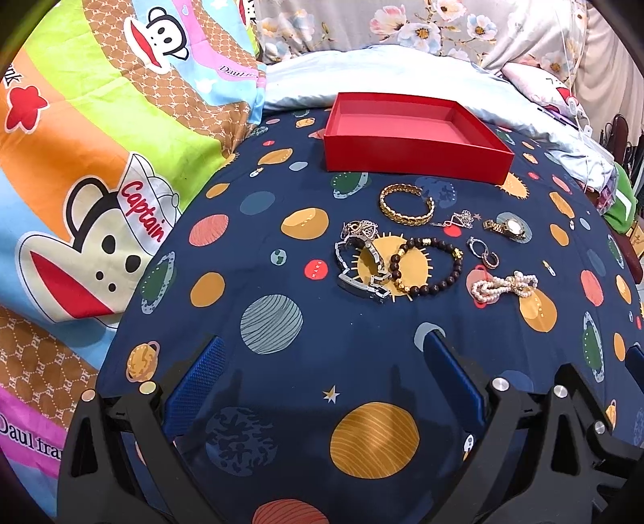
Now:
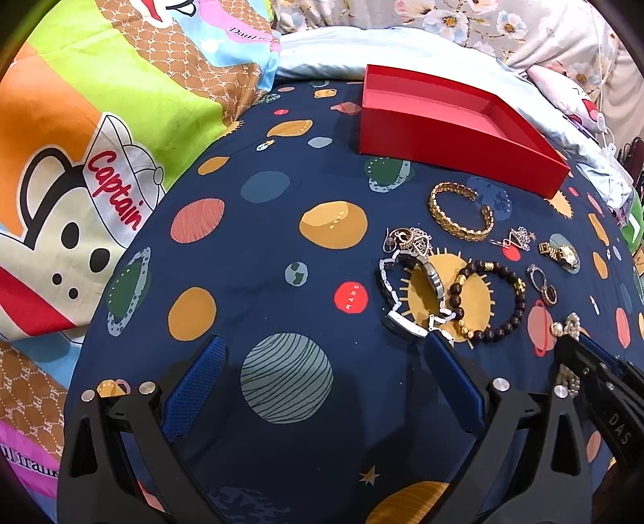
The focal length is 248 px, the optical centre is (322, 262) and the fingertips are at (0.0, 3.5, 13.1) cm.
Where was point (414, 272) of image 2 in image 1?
[362, 250]
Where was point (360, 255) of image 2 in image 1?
[323, 242]
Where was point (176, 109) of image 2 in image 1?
[185, 147]
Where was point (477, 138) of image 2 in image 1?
[425, 146]
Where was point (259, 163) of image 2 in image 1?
[252, 186]
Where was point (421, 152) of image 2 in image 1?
[376, 164]
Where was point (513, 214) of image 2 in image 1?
[458, 201]
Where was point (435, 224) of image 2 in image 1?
[383, 216]
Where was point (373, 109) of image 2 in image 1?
[333, 136]
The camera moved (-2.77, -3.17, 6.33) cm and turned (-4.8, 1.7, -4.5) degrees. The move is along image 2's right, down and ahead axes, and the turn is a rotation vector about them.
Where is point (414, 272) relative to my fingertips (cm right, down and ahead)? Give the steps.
Match in image 1: (362, 250)
Lens distortion: small
With the camera's turn undone = (362, 250) rotated by (4.8, -1.7, 4.5) degrees = (356, 232)
Parallax in x = 356 - 414 = -58 px
Pixels from centre = 356 - 322 = 34 px
Depth = (focal length × move right - pixels from centre × move ahead) / parallax = (248 × (-2.77) - 34 × 6.33) / (-58) = (-686.96 - 215.22) / (-58) = -902.18 / (-58) = 15.6 cm
Right of the camera ≈ 6.1 cm
Down from the camera ≈ 0.7 cm
From the fingertips = (right, down, depth) - fingertips = (6.1, 0.7, 15.6) - (0.0, 3.5, 13.1) = (6.1, -2.8, 2.5) cm
Between the fingers? no
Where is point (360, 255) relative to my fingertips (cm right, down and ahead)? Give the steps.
Match in image 1: (323, 242)
Lens distortion: small
With the camera's turn undone = (323, 242) rotated by (4.8, -1.7, 4.5) degrees = (318, 221)
Parallax in x = 318 - 360 = -42 px
Pixels from centre = 318 - 322 = -4 px
Depth = (focal length × move right - pixels from centre × move ahead) / parallax = (248 × (-2.77) - (-4) × 6.33) / (-42) = (-686.96 - (-25.32)) / (-42) = -661.64 / (-42) = 15.8 cm
Right of the camera = (x - centre x) × depth / focal length = (360 - 322) × 15.8 / 248 = 2.4 cm
Down from the camera = (y - centre y) × depth / focal length = (255 - 262) × 15.8 / 248 = -0.4 cm
From the fingertips = (right, down, depth) - fingertips = (2.4, -0.4, 15.8) - (0.0, 3.5, 13.1) = (2.4, -3.9, 2.7) cm
Between the fingers? no
